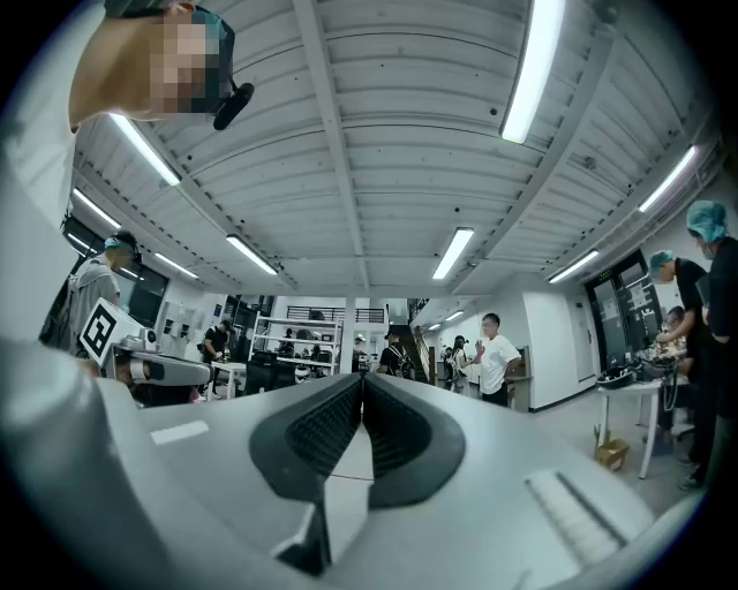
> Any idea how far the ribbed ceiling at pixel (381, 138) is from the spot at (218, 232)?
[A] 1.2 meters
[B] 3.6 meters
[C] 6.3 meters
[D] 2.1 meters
[B]
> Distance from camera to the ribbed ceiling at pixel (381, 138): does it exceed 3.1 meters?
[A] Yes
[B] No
[B]
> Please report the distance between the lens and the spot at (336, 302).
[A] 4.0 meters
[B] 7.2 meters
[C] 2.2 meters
[B]
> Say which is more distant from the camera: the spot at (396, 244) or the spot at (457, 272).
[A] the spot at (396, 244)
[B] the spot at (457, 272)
[B]
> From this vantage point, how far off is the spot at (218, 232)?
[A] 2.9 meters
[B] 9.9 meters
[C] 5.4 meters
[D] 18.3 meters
[A]
